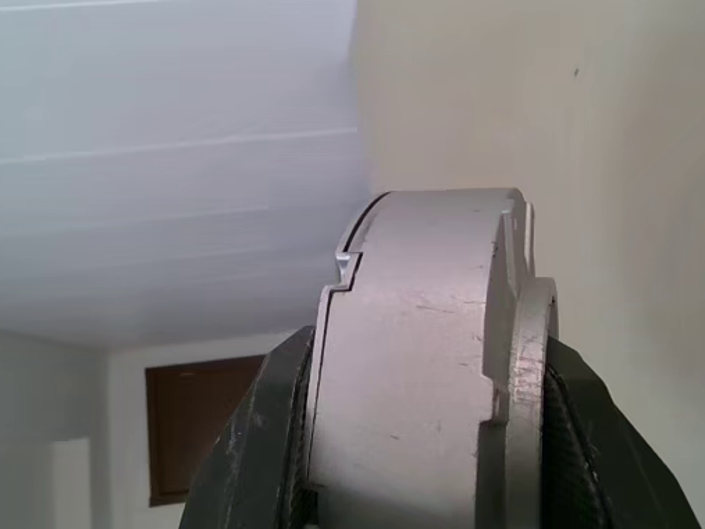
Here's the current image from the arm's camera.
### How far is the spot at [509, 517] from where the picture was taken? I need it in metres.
0.072 m

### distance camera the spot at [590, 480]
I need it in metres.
0.064 m

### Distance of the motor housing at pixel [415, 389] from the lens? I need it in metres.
0.070 m

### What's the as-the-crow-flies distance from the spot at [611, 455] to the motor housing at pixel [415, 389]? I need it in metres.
0.025 m

